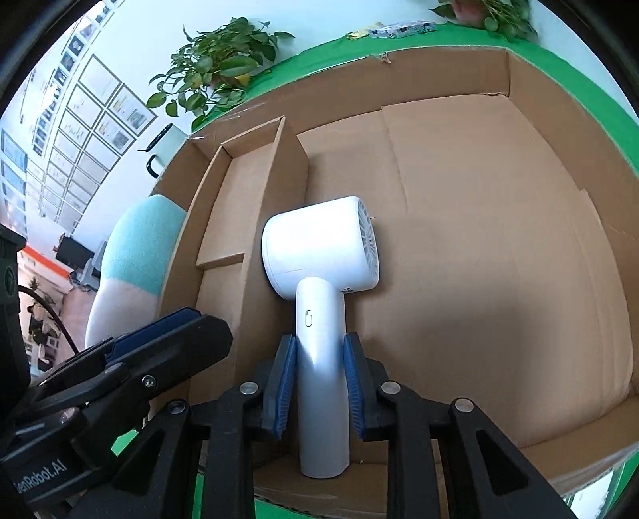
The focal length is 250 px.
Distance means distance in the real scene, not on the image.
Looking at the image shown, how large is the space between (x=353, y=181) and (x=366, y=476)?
224 millimetres

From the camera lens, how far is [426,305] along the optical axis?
0.472ft

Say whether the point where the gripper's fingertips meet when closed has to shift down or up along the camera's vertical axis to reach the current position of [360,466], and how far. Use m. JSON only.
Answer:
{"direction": "down", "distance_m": 0.070}

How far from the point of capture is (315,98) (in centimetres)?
23.6

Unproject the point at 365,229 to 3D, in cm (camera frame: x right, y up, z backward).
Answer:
(2.4, 2.5, -12.9)

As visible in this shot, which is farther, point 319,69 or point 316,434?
point 319,69

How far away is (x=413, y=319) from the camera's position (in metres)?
0.144

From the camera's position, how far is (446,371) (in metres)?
0.122

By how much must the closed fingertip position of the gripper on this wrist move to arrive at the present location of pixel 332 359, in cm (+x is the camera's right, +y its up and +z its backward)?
(0.5, -0.4, 1.3)

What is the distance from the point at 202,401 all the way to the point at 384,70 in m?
0.343

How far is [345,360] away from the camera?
0.357 feet

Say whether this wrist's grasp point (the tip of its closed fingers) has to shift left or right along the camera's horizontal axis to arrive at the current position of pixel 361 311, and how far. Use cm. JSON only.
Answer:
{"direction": "right", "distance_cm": 2.6}

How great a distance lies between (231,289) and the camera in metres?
0.165

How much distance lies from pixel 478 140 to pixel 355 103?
148 millimetres

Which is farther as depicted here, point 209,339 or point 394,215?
point 394,215

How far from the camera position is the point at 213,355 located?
0.087 metres

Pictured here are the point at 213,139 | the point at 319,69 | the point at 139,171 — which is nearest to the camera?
the point at 213,139

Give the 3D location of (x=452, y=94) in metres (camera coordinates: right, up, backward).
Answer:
(0.156, 0.215, -0.200)

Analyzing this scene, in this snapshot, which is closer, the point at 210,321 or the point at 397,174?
the point at 210,321

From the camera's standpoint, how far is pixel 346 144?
23.9 cm

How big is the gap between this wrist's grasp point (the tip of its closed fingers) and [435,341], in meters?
0.068

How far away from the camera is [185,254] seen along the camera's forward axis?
168 mm

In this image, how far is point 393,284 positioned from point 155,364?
142 mm

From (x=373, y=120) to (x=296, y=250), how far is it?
0.701 feet

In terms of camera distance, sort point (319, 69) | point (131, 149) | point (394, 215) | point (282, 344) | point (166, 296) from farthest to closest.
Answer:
point (131, 149) → point (319, 69) → point (394, 215) → point (166, 296) → point (282, 344)

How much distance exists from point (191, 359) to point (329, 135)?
273 mm

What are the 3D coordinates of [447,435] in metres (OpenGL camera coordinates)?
(0.042, -0.053, -0.061)
